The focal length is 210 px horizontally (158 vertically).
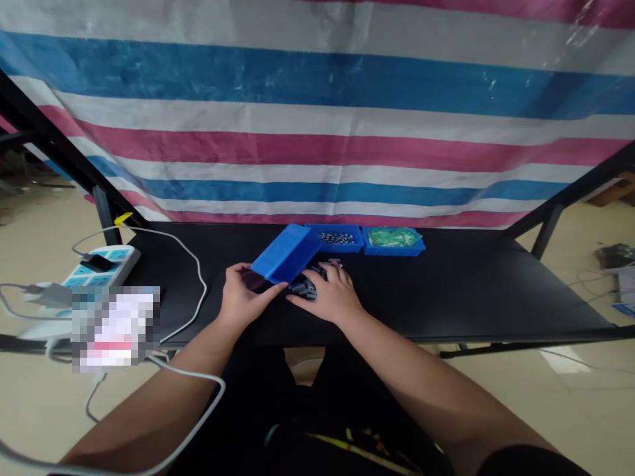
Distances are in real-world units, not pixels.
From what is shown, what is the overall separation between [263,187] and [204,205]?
7.00 inches

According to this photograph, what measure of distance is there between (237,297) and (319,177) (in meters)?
0.359

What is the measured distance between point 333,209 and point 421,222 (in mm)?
308

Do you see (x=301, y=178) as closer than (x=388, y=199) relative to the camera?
Yes

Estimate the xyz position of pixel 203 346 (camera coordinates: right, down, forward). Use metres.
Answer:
(-0.167, 0.209, 0.304)

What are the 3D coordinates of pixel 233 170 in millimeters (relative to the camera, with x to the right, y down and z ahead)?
(-178, -189, 436)

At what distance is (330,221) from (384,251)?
192mm

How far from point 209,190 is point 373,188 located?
396 mm

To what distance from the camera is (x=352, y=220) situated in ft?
2.021

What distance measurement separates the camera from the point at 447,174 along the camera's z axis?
18.54 inches

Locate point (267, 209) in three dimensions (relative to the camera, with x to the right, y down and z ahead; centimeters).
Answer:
(-13.2, -10.2, 54.8)

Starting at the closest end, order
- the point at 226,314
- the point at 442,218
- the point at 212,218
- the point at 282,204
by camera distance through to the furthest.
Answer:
the point at 226,314 < the point at 282,204 < the point at 212,218 < the point at 442,218

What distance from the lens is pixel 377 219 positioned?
0.629 m

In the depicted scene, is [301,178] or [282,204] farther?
[282,204]

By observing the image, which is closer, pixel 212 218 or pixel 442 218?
pixel 212 218

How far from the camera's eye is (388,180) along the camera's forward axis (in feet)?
1.582

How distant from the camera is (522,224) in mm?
630

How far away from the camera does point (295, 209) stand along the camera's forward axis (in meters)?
0.556

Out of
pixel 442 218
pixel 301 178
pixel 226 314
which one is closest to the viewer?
pixel 226 314

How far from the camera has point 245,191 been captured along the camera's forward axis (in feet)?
1.614

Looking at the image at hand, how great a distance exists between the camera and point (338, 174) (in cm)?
46.3

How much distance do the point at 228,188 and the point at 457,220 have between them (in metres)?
0.705

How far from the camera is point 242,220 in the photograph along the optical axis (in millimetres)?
591
